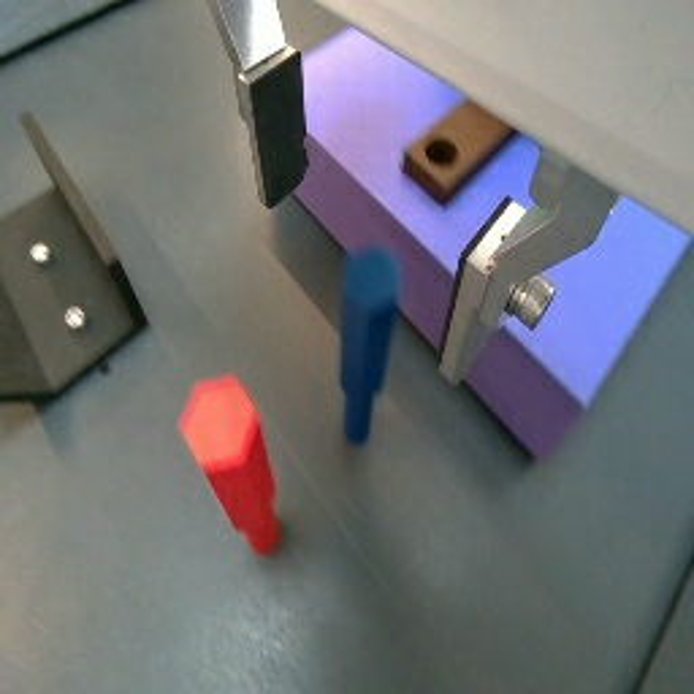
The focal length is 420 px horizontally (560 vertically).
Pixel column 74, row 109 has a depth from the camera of 34.0 cm.
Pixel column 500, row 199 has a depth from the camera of 23.2 cm.
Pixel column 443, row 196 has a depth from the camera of 22.5 cm.
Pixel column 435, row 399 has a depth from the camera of 24.2 cm.
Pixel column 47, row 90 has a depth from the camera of 34.9 cm.
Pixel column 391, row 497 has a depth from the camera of 21.9 cm.
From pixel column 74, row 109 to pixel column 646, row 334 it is 43.9 cm.
